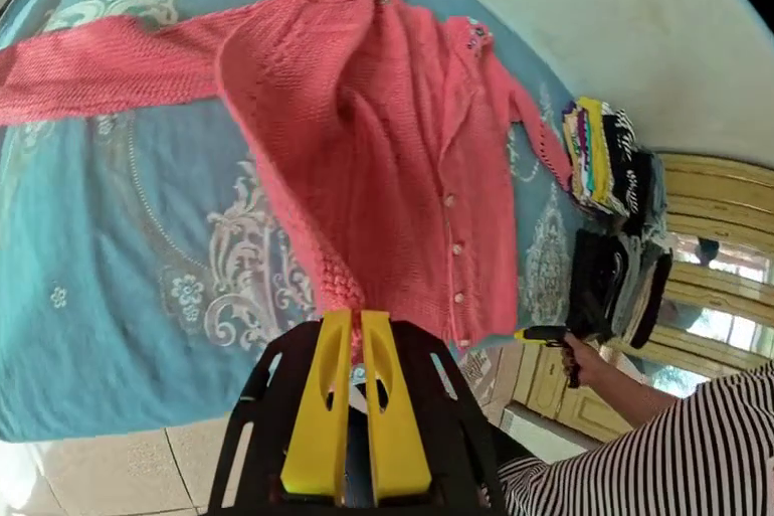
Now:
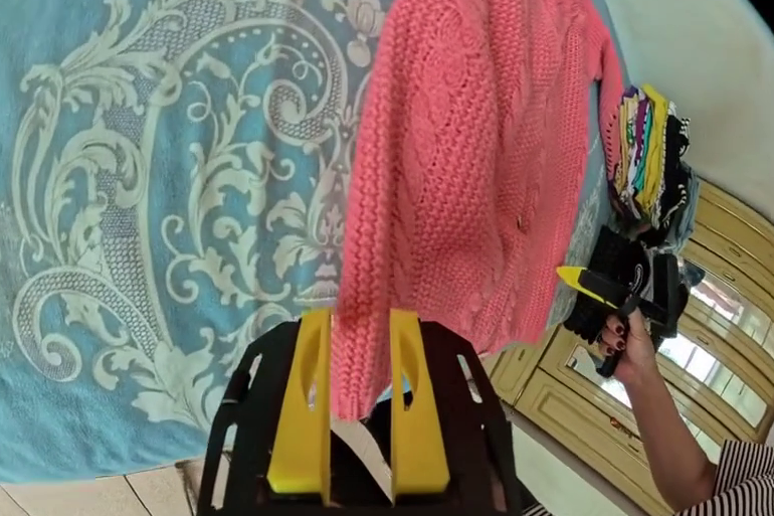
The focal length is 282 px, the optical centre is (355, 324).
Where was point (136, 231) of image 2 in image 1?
[264, 280]
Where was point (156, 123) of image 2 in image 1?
[268, 238]
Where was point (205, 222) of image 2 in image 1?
[290, 275]
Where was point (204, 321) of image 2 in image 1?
[290, 317]
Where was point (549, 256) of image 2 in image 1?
[500, 270]
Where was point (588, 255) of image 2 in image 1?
[567, 259]
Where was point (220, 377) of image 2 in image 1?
hidden
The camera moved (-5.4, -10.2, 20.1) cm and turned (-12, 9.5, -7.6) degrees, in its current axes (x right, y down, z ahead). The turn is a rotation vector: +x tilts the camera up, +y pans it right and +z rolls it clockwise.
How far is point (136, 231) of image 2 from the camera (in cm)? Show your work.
Match in image 1: (264, 280)
Lens distortion: too large to triangulate
Depth ≈ 11.0 cm
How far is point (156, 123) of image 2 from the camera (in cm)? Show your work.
Match in image 1: (268, 238)
Lens distortion: too large to triangulate
Depth ≈ 9.1 cm
